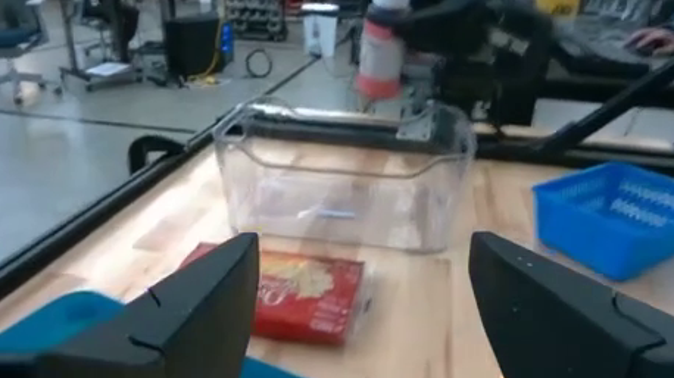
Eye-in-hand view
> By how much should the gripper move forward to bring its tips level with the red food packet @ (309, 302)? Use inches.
8.3
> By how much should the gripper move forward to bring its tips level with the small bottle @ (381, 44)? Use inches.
11.0
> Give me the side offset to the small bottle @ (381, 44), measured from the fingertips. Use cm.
3.2 to the right
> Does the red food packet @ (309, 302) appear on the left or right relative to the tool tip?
left
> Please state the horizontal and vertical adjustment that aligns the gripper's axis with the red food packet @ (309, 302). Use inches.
0.9 to the left, 6.5 down
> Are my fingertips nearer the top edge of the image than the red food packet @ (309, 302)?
yes
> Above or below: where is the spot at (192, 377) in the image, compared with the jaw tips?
below
